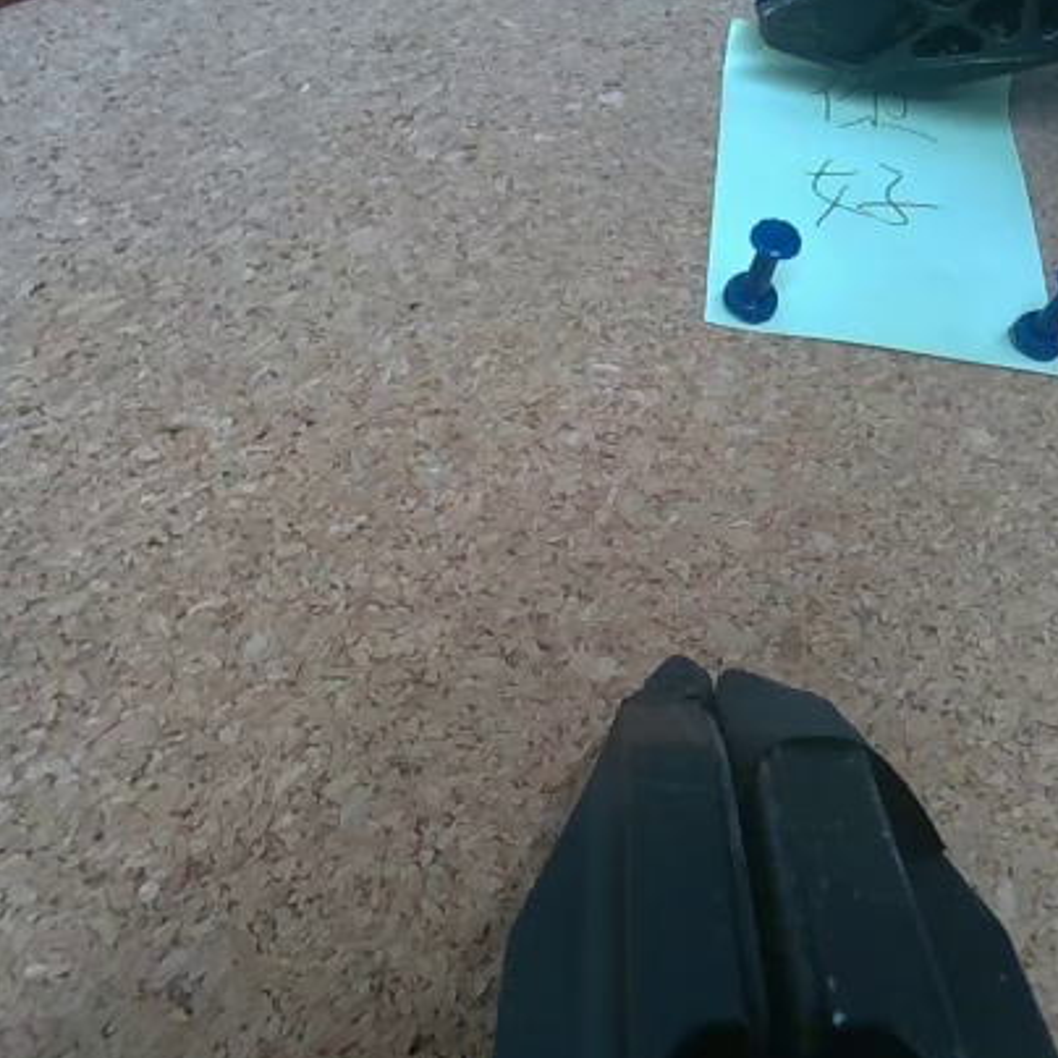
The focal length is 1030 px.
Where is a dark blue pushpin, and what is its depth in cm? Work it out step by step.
Location: (776, 242)
Endpoints: (741, 317), (786, 222)
Apparent span = √((786 − 741)² + (317 − 222)²) = 105 px
Real span ≈ 1.4 cm
Distance = focal length × real span ÷ apparent span = 1030 × 1.4 ÷ 105 = 13.7 cm
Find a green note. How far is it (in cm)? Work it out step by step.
Location: (904, 197)
Endpoints: (720, 172), (1030, 217)
Apparent span = √((1030 − 720)² + (217 − 172)²) = 313 px
Real span ≈ 5.1 cm
Distance = focal length × real span ÷ apparent span = 1030 × 5.1 ÷ 313 = 16.8 cm
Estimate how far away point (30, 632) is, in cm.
10.5
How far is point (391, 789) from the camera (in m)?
0.100
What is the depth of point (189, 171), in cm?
14.6
